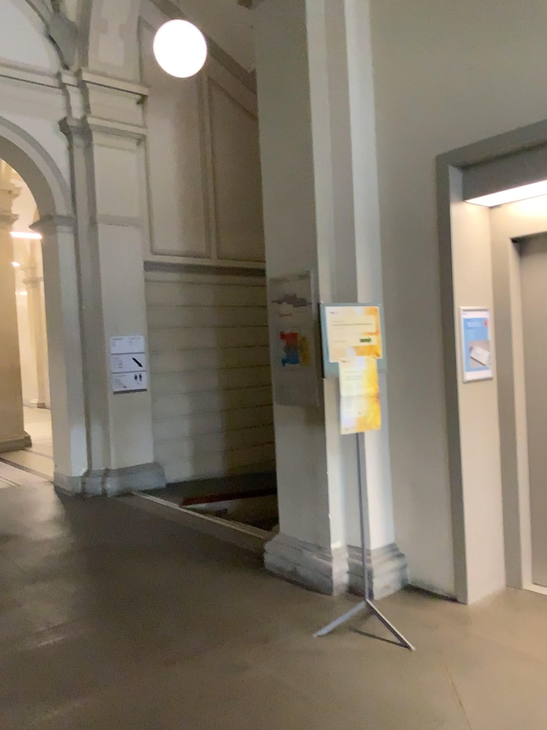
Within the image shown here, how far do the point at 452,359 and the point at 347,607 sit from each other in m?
1.62

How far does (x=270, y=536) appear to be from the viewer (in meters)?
4.93

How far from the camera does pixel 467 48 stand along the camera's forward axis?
3.48 m

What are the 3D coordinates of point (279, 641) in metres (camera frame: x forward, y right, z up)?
(3.29, 0.04, -1.54)

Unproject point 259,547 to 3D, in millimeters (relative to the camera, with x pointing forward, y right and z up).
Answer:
(4828, -104, -1514)

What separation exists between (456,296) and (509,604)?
1.87 metres

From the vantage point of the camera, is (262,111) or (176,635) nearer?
(176,635)

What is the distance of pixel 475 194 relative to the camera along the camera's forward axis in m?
3.57

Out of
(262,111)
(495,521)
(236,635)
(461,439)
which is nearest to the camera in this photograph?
(236,635)

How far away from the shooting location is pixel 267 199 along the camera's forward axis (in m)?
4.20

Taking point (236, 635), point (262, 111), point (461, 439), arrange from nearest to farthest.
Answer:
1. point (236, 635)
2. point (461, 439)
3. point (262, 111)

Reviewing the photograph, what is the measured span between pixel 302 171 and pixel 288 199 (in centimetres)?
21

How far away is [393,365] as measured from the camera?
399cm

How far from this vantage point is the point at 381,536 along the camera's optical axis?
3.91 meters

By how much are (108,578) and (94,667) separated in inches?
47.4

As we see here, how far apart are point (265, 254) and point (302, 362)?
2.70ft

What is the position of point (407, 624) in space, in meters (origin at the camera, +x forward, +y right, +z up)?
(3.42, 0.76, -1.51)

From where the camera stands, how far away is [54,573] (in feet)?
14.5

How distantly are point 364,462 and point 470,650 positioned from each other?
1220mm

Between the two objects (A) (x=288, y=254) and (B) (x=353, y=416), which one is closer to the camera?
(B) (x=353, y=416)

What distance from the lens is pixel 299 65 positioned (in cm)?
406

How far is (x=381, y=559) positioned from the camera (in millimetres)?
3873

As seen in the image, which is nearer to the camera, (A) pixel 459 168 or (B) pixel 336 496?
(A) pixel 459 168
